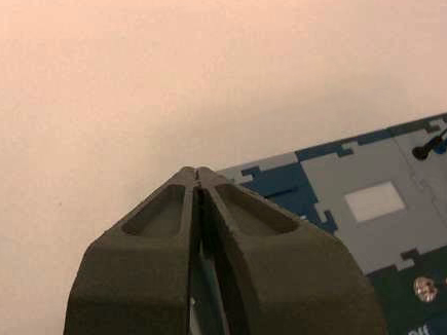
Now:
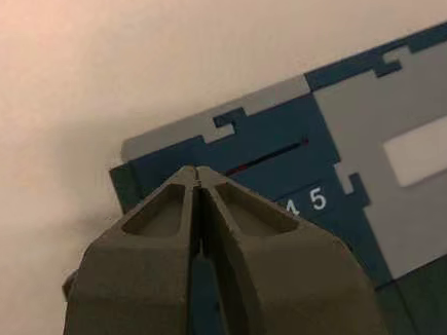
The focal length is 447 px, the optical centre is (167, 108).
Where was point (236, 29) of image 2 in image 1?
[251, 137]
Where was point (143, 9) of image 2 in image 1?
[190, 121]
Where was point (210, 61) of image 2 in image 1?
[233, 156]
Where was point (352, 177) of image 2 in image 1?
[326, 212]
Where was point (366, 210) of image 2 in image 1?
[335, 233]
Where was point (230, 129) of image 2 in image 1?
[251, 178]
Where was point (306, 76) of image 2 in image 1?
[296, 153]
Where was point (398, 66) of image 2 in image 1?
[351, 152]
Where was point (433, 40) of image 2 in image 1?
[371, 139]
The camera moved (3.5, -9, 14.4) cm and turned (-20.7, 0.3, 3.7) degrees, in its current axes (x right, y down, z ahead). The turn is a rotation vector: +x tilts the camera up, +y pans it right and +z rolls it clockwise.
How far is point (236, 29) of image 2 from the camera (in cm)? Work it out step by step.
Same point in image 1: (251, 137)
Lens distortion: small
With the camera's turn undone = (251, 137) rotated by (20.7, -0.3, -3.7) degrees = (249, -34)
Disparity in y = -34 − 29 = -63 px
Pixels from centre = -34 − 108 = -142 px
Depth = (focal length × move down − pixels from centre × move ahead) / disparity = (447 × (-9) − (-142) × 14.4) / (-63) = (-4023 − (-2044.8)) / (-63) = -1978.2 / (-63) = 31.4 cm
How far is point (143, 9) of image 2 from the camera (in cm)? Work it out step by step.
Same point in image 1: (190, 121)
Lens distortion: small
With the camera's turn undone = (190, 121) rotated by (20.7, -0.3, -3.7) degrees = (184, -48)
Disparity in y = -48 − 9 = -57 px
Pixels from centre = -48 − 108 = -156 px
Depth = (focal length × move down − pixels from centre × move ahead) / disparity = (447 × (-9) − (-156) × 14.4) / (-57) = (-4023 − (-2246.4)) / (-57) = -1776.6 / (-57) = 31.2 cm
